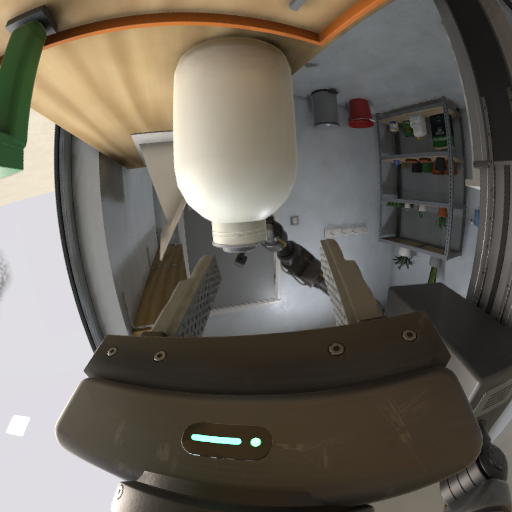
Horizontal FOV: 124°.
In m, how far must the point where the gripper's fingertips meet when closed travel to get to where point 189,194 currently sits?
0.09

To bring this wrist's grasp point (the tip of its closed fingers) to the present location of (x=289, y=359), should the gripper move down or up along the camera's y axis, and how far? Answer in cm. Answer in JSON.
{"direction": "down", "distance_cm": 2.3}

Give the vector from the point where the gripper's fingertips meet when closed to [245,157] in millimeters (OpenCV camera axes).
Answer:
(-16, -76, 12)

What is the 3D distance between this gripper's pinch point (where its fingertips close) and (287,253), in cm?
59.0

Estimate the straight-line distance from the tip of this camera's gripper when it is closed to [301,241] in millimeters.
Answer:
2171

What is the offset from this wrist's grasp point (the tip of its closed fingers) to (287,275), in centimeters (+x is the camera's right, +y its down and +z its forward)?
(30.1, 18.8, 215.8)

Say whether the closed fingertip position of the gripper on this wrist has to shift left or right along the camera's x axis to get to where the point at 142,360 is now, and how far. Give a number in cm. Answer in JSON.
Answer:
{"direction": "left", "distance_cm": 4.3}

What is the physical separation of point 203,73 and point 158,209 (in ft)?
5.94

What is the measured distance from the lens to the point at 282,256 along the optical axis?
75.0 cm

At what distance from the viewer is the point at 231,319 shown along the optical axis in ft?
7.29

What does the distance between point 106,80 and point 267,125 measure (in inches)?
7.52

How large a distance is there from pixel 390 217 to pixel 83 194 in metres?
3.05

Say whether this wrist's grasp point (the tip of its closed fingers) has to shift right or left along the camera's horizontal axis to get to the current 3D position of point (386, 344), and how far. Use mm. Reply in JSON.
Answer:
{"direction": "right", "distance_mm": 25}

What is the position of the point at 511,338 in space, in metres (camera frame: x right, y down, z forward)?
(0.447, 0.144, 0.221)

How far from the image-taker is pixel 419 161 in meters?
1.91

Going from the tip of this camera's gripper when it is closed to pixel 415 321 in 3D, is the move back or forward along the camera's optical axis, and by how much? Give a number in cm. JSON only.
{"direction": "back", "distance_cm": 9.8}

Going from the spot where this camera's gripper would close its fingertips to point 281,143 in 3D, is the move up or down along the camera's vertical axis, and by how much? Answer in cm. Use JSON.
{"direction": "up", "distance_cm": 9.3}

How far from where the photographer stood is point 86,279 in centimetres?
50.9

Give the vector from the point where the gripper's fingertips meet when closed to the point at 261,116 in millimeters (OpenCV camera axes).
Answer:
(-4, -110, 8)

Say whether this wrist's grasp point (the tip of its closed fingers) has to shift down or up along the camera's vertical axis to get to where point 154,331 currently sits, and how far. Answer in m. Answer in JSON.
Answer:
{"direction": "down", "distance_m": 0.028}
